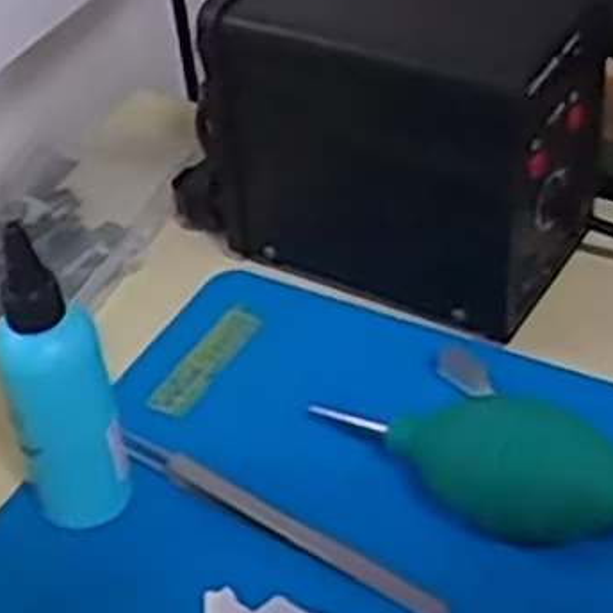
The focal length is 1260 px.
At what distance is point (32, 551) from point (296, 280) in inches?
7.44

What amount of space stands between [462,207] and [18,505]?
0.221 meters

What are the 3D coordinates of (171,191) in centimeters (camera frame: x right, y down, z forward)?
(-6.9, -5.9, 64.6)

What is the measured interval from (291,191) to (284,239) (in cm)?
3.0

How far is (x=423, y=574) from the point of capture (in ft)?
1.555

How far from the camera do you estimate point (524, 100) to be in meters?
0.487

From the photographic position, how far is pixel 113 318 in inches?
25.45

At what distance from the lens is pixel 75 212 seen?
0.659 m

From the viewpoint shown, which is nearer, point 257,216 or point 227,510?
point 227,510

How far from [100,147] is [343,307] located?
0.191 metres

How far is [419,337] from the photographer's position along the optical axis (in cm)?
57.3

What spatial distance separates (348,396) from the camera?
1.771 ft

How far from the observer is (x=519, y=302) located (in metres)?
0.561

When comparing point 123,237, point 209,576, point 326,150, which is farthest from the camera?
point 123,237

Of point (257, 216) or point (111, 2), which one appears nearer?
point (257, 216)

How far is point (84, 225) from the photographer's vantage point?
0.653 m

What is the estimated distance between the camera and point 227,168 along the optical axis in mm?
593

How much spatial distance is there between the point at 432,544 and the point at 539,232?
0.509ft

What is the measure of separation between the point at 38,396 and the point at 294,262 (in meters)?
0.181

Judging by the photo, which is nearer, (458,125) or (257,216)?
(458,125)

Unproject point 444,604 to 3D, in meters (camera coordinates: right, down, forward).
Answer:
(0.050, 0.108, 0.465)

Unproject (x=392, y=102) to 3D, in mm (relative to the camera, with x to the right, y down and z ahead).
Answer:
(36, -84, 519)

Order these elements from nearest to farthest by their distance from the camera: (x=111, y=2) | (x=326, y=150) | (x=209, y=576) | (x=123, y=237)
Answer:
(x=209, y=576), (x=326, y=150), (x=123, y=237), (x=111, y=2)
